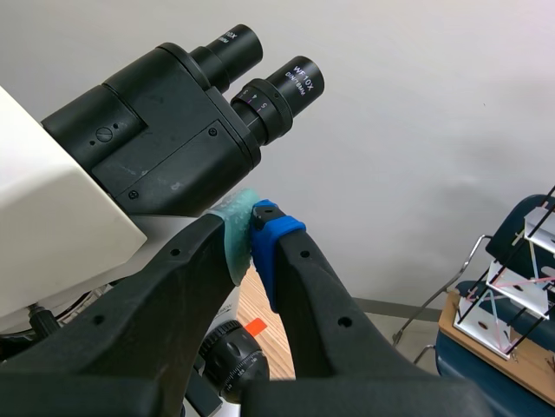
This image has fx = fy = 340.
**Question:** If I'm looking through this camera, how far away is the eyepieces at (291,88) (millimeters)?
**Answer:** ~177 mm

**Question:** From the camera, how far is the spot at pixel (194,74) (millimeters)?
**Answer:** ~150 mm

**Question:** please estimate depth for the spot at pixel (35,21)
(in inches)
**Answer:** ~34 in

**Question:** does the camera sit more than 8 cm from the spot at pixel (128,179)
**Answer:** yep

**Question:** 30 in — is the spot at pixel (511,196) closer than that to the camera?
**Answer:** nope

